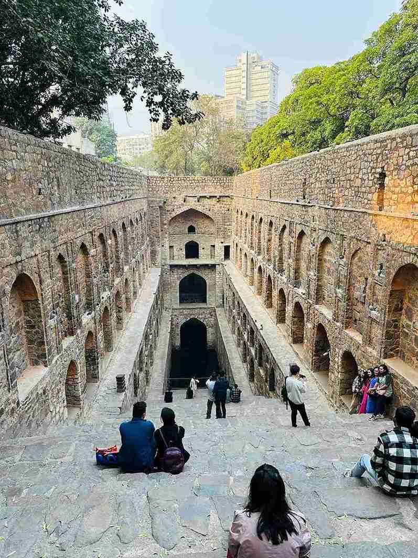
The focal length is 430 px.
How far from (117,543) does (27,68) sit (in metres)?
9.85

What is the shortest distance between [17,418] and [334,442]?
467 cm

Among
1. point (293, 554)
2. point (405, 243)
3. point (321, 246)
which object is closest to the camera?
point (293, 554)

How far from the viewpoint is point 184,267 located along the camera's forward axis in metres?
27.3

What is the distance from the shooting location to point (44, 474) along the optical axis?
515 centimetres

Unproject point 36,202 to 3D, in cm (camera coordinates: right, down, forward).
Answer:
(-300, -133, 744)

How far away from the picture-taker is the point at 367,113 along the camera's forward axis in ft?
56.1

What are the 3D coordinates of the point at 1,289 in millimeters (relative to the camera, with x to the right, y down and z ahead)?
(-2902, 143, 5965)

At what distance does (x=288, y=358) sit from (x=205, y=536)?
8.90 m

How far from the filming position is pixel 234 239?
26.2 m

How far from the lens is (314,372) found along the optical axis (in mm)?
11422

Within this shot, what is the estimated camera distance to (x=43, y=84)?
34.0 feet

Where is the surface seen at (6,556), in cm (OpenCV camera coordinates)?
(-173, 237, 364)

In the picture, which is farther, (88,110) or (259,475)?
(88,110)

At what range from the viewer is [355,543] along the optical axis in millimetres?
3730

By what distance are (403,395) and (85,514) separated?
206 inches

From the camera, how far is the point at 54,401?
790 centimetres

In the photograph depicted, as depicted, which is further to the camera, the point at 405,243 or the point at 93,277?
the point at 93,277

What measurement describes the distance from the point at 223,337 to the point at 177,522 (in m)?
19.0

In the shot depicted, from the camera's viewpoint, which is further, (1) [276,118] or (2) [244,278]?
(1) [276,118]

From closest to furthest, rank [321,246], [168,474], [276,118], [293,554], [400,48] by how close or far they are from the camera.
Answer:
[293,554], [168,474], [321,246], [400,48], [276,118]

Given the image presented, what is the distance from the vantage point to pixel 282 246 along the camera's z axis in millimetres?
14594

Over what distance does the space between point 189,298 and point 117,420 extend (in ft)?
62.9
